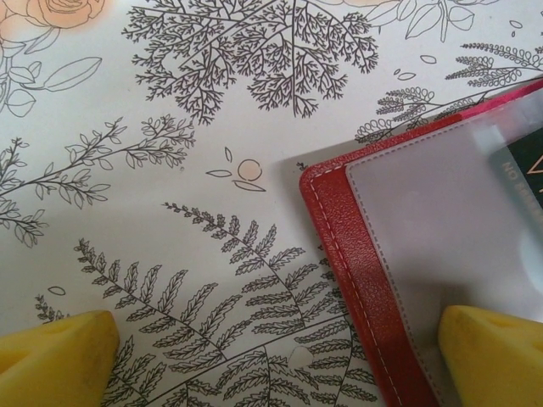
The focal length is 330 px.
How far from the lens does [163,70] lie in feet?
0.361

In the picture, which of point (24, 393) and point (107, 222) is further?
point (107, 222)

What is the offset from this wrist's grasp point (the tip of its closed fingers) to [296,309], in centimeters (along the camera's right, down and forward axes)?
(0.5, -0.3, 0.4)

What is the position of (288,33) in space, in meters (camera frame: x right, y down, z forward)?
(0.005, -0.059, 0.113)

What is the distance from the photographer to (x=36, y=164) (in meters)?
0.104

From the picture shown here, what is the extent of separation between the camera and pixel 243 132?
107 millimetres

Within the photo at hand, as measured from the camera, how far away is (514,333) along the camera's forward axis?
0.075 metres

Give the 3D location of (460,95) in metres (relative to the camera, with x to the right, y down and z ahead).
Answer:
(0.062, -0.037, 0.110)

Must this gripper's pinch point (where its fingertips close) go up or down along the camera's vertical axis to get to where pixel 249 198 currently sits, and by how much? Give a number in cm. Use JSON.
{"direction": "up", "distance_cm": 3.6}

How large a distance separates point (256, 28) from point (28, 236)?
0.100m

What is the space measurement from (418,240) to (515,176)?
3.7cm

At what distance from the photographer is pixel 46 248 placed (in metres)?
0.100

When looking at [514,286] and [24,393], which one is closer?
[24,393]

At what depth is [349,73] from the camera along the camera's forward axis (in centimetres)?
11.1

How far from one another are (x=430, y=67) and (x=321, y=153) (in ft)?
0.161

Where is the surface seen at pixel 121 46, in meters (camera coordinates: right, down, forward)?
(-0.052, -0.054, 0.111)

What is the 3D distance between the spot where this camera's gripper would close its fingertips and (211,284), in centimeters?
2.4

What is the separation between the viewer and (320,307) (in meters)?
0.098

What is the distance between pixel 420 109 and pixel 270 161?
2.08 inches

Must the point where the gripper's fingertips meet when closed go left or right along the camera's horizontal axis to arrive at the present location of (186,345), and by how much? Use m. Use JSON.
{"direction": "left", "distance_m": 0.028}

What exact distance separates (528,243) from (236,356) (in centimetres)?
9.3

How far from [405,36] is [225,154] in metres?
0.074

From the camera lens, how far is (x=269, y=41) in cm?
11.2

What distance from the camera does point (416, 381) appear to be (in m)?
0.093
